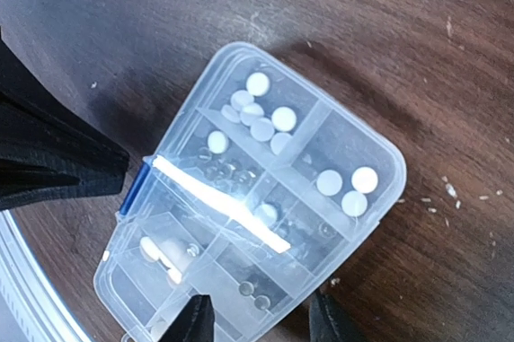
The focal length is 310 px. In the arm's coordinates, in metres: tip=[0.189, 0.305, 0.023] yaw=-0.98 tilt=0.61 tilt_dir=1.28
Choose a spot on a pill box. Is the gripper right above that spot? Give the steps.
Pill box: at (195, 200)
Going straight down, the gripper lands at: (270, 299)
Gap right in the picture ≈ -0.027 m
Gap up in the picture ≈ 0.036 m
Picture right, in the arm's axes = (cos(yaw), sin(yaw)) = (cos(-0.98), sin(-0.98)) = (0.557, -0.830)
Picture up, in the arm's axes = (-sin(yaw), cos(yaw)) = (0.830, 0.557)
Move = gap right × picture right + gap up × picture up = -0.027 × (0.557, -0.830) + 0.036 × (0.830, 0.557) = (0.015, 0.042) m
Target = tip + move = (0.189, 0.305) + (0.015, 0.042) = (0.204, 0.347) m
Distance to move = √(0.015² + 0.042²) = 0.045 m
Lined up (within 0.02 m)? 0.045 ≥ 0.02, so no
